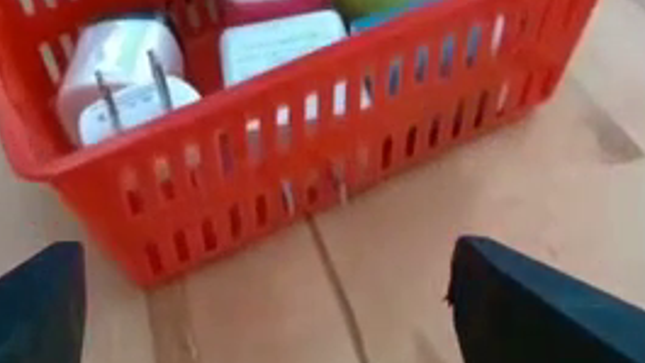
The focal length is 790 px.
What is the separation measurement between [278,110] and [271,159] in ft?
0.041

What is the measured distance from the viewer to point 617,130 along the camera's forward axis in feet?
0.730

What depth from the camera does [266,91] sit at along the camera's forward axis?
0.159 m

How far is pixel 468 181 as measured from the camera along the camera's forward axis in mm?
212

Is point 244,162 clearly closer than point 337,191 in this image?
Yes

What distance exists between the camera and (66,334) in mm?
91

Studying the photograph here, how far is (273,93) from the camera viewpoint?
0.161 metres

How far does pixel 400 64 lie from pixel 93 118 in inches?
2.86

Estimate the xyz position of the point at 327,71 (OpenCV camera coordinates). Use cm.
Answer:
(0.0, -2.3, 16.5)

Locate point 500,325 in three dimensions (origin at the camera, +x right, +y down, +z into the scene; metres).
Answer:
(0.020, 0.017, 0.096)

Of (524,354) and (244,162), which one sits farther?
(244,162)

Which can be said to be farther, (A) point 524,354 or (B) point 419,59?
(B) point 419,59

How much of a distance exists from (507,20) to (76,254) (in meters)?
0.123

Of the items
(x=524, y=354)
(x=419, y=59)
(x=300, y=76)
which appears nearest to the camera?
(x=524, y=354)

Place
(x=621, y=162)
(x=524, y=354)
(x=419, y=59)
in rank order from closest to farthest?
1. (x=524, y=354)
2. (x=419, y=59)
3. (x=621, y=162)

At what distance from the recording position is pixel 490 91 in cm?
20.6

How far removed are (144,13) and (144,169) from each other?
0.274 ft

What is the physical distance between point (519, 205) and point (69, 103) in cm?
11.8

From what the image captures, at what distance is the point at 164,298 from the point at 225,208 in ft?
0.096

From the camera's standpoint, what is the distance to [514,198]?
207 mm

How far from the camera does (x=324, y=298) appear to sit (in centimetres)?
18.9

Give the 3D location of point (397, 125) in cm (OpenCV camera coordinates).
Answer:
(1.7, -1.4, 19.5)

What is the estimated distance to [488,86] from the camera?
0.203m
